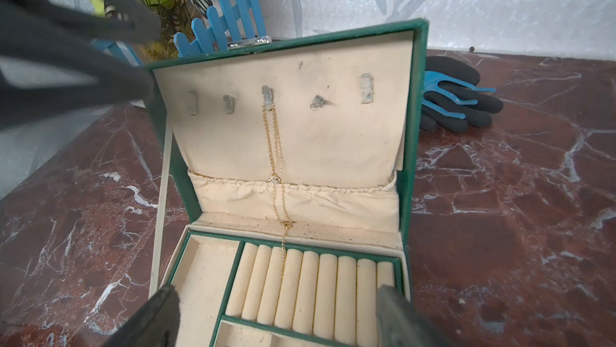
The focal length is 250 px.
<question>To narrow the gap to the open jewelry box at pixel (416, 124), which vertical direction should the gripper move in the picture?</question>
<answer>up</answer>
<question>Quick question: up or down in the image to get the gripper away from the lid hook at pixel (267, 97)?</question>
<answer>down</answer>
<question>In comparison with the lid hook at pixel (267, 97), is the open jewelry box at pixel (416, 124) positioned left or right in the photo?</question>
<answer>right</answer>
